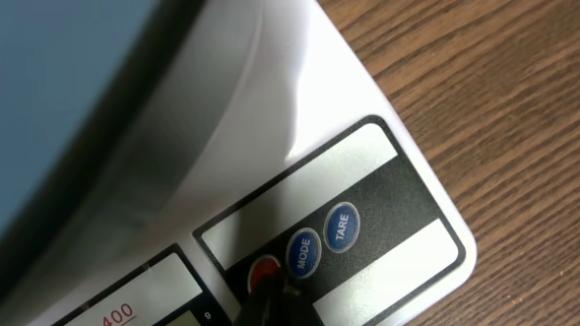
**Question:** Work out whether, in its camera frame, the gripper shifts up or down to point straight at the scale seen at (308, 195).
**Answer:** up

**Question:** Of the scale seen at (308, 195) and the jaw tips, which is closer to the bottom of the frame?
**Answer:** the jaw tips

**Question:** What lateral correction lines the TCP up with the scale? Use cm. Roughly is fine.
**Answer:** 1 to the right

